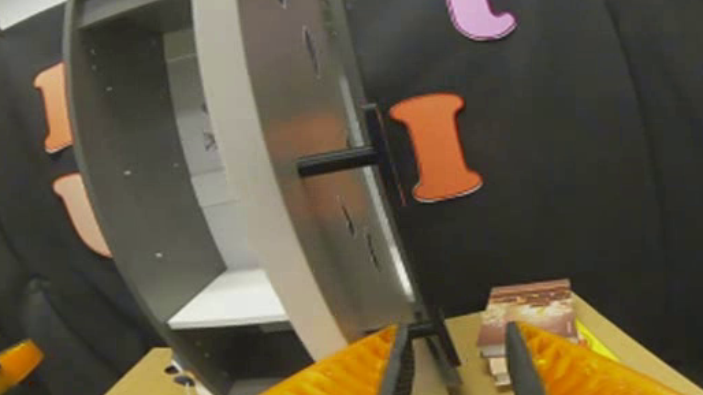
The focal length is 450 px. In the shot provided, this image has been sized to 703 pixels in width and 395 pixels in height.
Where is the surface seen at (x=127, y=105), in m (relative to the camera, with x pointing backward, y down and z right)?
(-0.674, -0.165, -0.398)

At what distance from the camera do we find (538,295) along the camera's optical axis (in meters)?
0.874

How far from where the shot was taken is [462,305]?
1.120 m

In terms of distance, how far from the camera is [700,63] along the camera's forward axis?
763 mm

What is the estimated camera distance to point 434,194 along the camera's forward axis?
1.081 metres

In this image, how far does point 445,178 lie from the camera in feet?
3.521

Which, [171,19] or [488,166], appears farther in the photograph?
[488,166]

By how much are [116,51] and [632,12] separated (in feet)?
4.103

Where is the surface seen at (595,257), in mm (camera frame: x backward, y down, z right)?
(-1059, 205, 665)

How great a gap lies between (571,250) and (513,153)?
34.9cm

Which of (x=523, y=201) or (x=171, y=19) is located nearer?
(x=171, y=19)

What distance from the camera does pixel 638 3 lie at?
34.84 inches

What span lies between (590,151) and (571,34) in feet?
1.219

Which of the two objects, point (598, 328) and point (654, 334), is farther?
point (654, 334)

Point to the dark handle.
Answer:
(349, 159)

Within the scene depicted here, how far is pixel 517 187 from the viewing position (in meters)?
1.060

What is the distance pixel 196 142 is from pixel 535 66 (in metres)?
0.858

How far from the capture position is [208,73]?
121 mm
